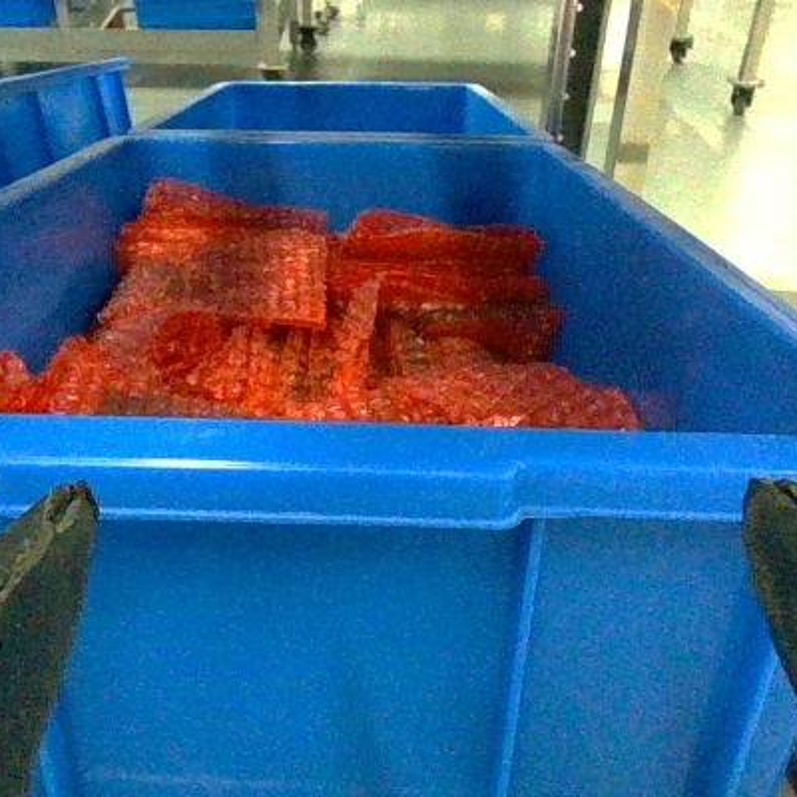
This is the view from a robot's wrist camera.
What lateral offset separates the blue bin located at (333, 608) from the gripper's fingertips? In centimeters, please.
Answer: 1.2 centimeters left
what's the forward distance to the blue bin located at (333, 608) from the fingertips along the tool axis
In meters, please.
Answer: approx. 0.074 meters
